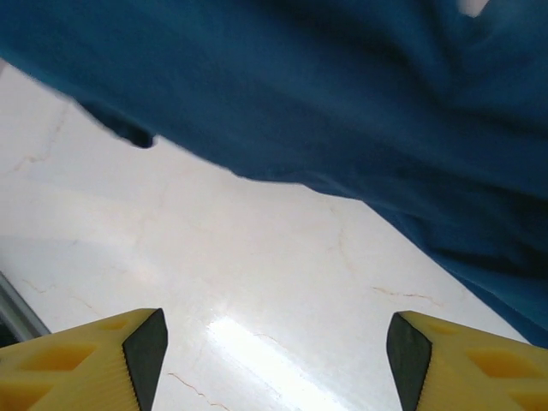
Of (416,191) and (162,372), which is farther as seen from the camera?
(162,372)

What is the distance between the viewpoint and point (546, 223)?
17.8 centimetres

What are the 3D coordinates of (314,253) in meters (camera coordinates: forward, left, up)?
(0.250, -0.031, -0.036)

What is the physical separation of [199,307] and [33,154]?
329mm

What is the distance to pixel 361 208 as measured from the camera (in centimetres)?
24.1

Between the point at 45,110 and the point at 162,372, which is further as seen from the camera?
the point at 45,110

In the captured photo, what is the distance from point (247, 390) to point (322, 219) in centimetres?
14.2

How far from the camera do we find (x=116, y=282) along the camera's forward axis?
331mm

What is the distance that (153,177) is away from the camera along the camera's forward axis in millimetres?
335

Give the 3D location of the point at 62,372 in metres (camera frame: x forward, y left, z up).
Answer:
(0.060, 0.038, -0.030)

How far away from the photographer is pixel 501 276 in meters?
0.184

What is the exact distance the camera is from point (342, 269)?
24.0 cm

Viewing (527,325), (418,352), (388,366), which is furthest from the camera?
(388,366)

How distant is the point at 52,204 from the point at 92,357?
0.405m

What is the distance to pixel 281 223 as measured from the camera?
0.266 metres

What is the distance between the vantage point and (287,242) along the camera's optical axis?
26.1cm

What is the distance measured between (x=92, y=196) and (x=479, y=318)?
373 millimetres

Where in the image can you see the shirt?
[343,104]
